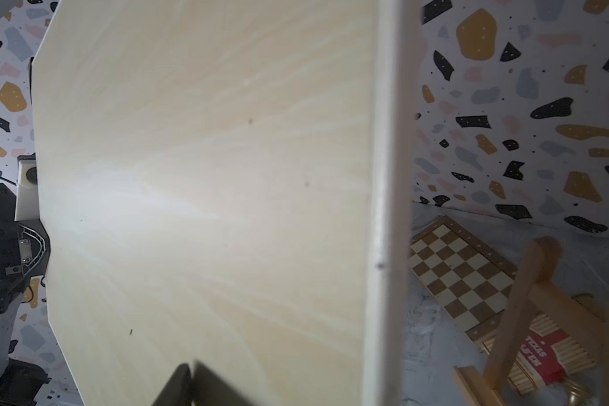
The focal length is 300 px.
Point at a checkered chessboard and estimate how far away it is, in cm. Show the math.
Position in the image: (467, 275)
Opposite edges: (435, 298), (493, 251)
Span in pixels = √((493 - 435)² + (298 - 251)²) = 75 px
Actual span ≈ 12.1 cm
Depth = focal length · actual span / span in pixels = 300 · 12.1 / 75 = 48.4 cm
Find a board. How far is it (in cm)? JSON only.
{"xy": [225, 67], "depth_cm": 6.9}
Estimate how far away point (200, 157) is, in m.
0.08
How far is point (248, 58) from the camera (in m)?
0.06
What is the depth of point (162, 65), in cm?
9.2
